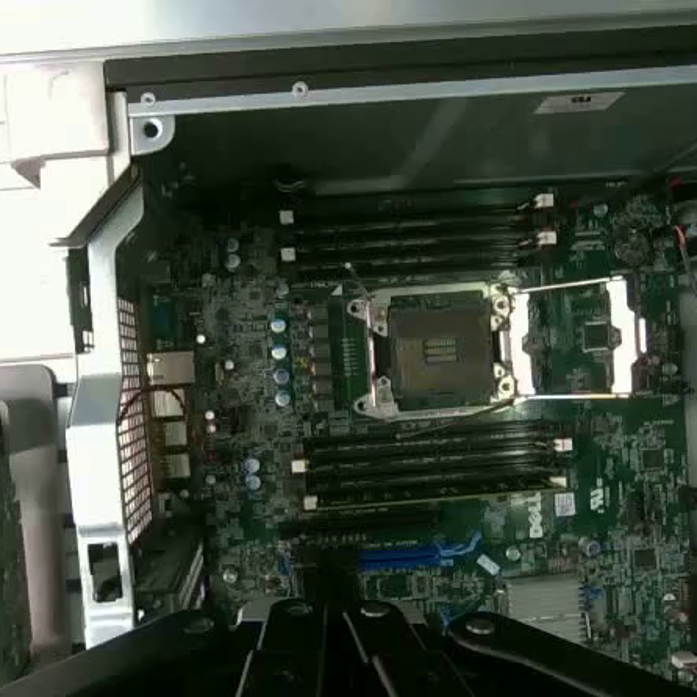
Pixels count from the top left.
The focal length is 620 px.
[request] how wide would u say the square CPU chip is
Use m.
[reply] 0.058 m.
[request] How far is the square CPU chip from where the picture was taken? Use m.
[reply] 0.350 m.
